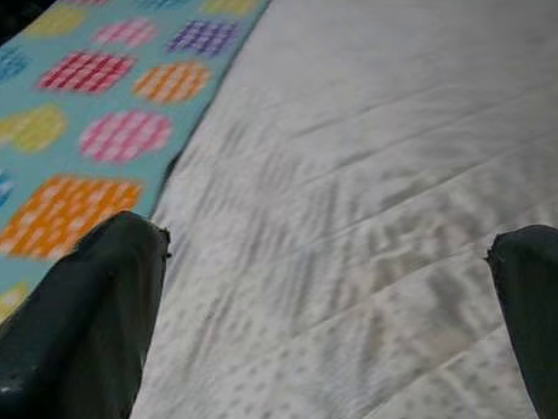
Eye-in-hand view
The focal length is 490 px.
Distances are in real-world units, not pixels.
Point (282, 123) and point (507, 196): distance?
about 32.6 cm
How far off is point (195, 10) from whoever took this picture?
about 102.7 cm
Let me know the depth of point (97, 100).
about 78.5 cm
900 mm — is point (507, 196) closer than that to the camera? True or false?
true
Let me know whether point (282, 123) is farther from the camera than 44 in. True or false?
false
